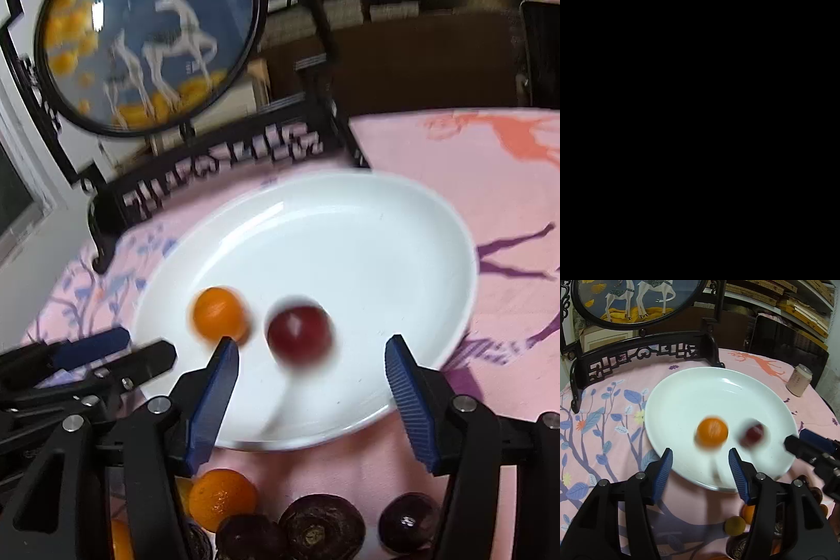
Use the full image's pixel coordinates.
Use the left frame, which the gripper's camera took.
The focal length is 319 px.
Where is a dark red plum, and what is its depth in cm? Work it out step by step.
Position in the image: (300, 330)
Opposite edges: (266, 339), (332, 333)
Span in pixels = √((332 - 266)² + (339 - 333)²) = 66 px
Actual span ≈ 3.9 cm
Depth = focal length · actual span / span in pixels = 319 · 3.9 / 66 = 18.8 cm
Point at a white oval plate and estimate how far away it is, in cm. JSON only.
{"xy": [370, 234], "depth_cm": 26.2}
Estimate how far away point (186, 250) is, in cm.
28.8
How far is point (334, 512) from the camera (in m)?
0.113
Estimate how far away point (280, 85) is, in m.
1.007
